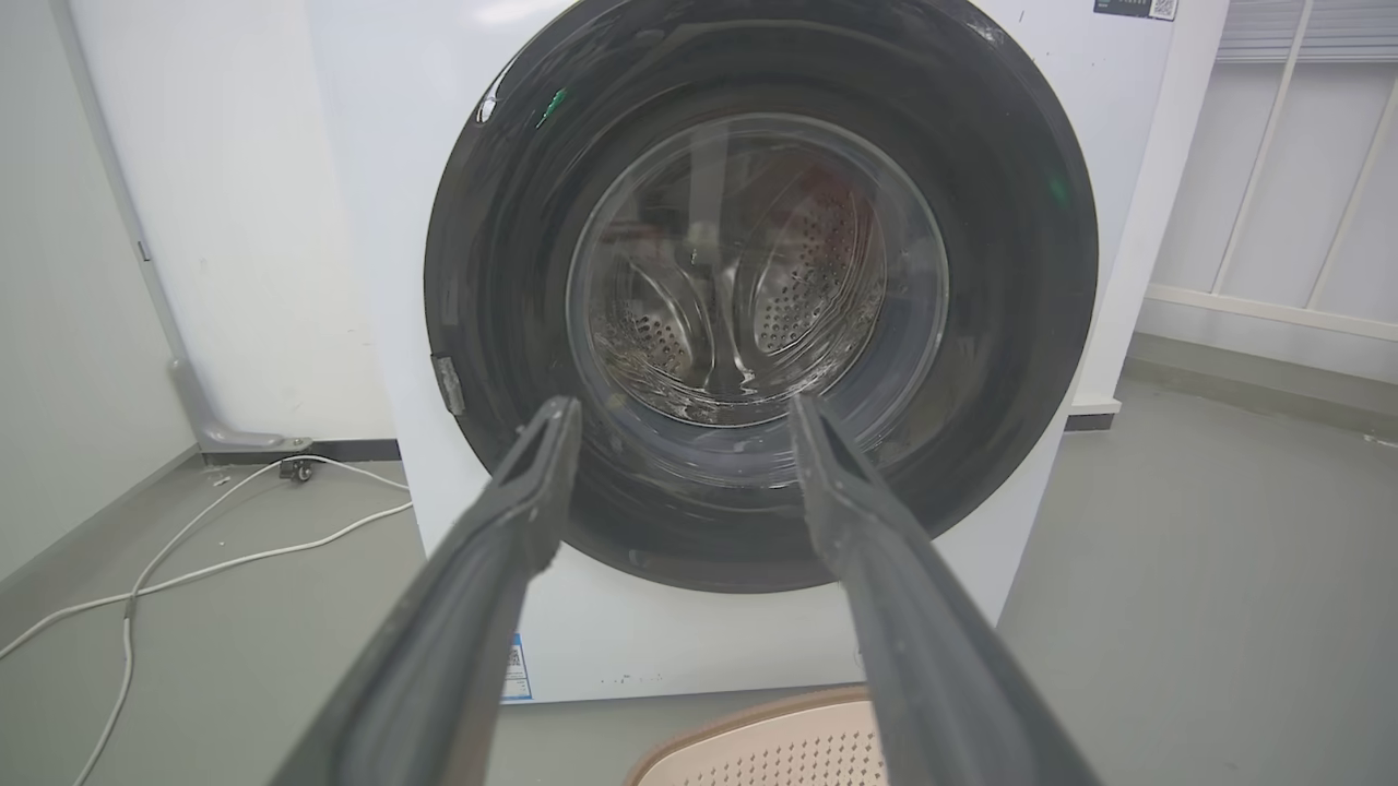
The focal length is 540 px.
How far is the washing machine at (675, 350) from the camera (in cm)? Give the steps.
Physical size ≈ 55.1 cm
Edges: (379, 350), (1081, 350)
Apparent size = 1081 − 379 = 702 px
Depth = focal length × physical size ÷ apparent size = 540 × 55.1 ÷ 702 = 42.4 cm
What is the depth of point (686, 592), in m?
0.562
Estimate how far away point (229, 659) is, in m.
0.701
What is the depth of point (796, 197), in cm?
44.0
